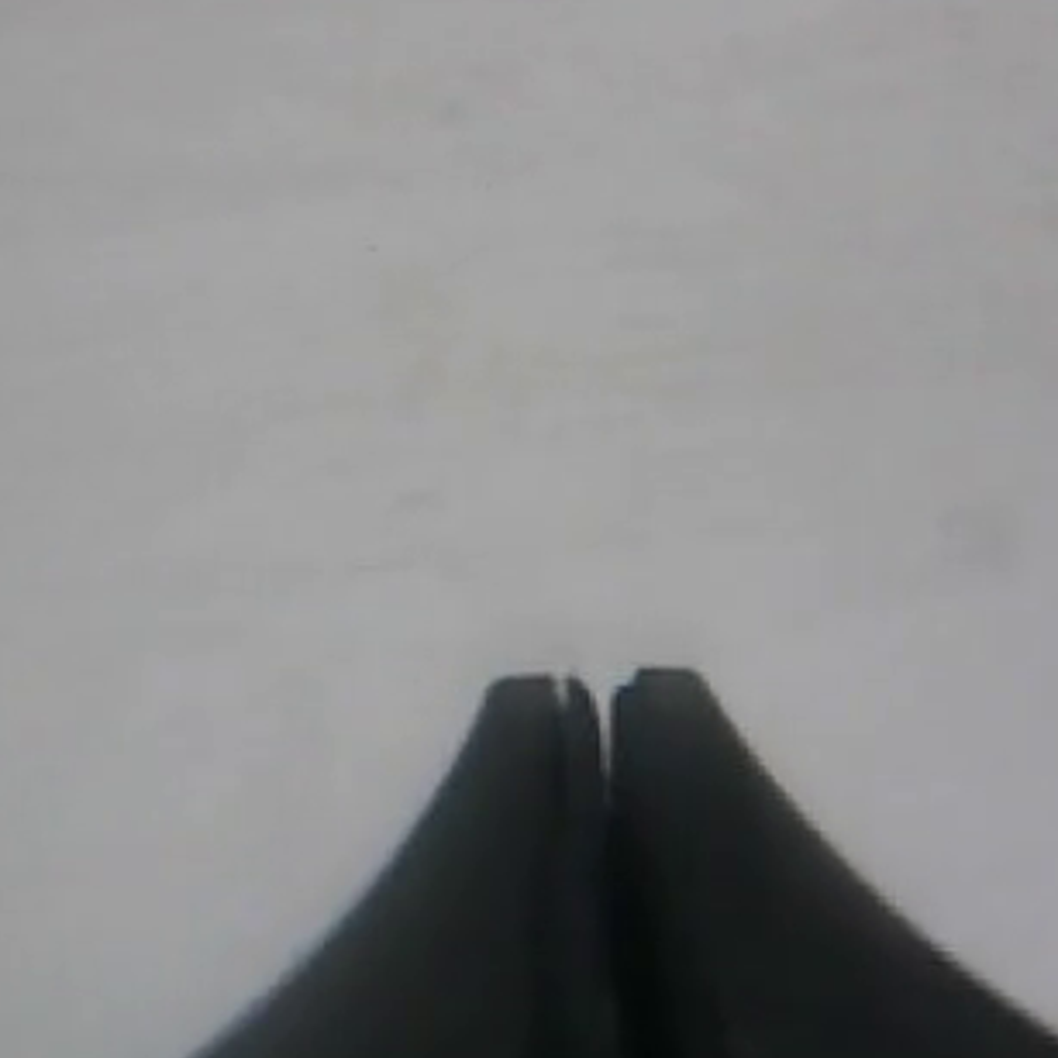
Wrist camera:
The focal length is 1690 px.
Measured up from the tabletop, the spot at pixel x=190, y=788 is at 0 centimeters.
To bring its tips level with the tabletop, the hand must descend 27 centimeters.
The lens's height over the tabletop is 39 centimeters.
